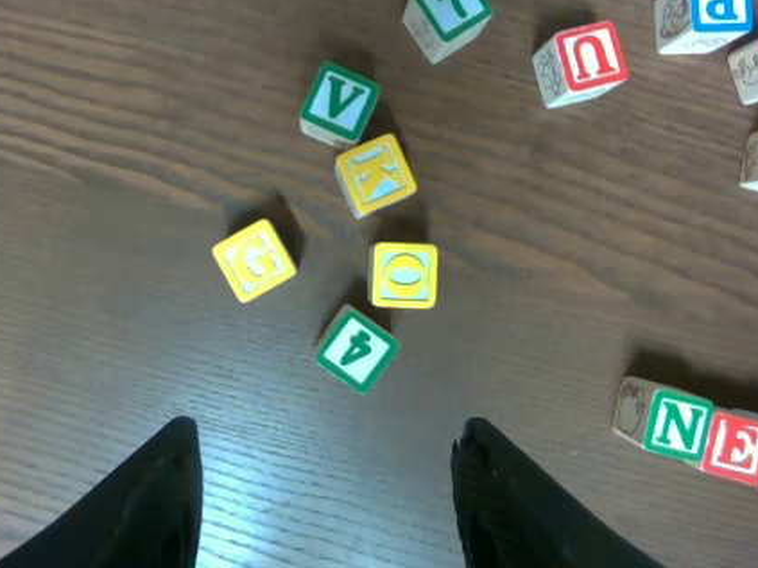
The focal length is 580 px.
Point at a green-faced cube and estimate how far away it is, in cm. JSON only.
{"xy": [357, 344], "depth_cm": 27.1}
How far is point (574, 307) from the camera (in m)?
0.30
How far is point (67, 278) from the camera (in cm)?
30.0
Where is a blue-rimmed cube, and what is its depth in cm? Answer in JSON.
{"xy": [703, 11], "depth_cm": 27.8}
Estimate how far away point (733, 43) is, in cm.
30.8
